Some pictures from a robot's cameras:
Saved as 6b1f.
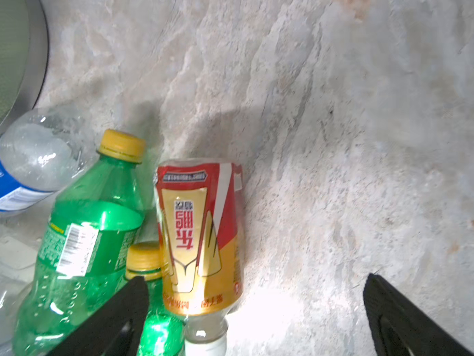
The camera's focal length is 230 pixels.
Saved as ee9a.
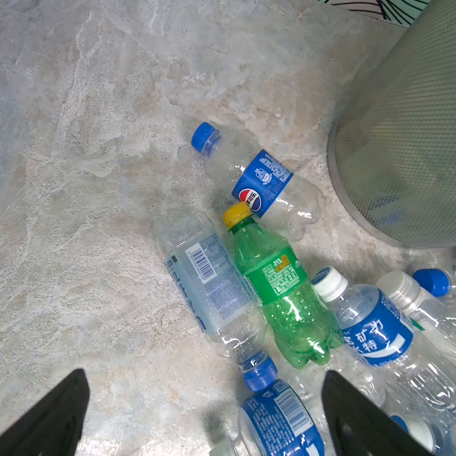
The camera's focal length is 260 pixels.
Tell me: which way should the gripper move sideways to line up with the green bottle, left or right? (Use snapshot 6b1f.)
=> left
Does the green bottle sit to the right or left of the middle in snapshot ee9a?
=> right
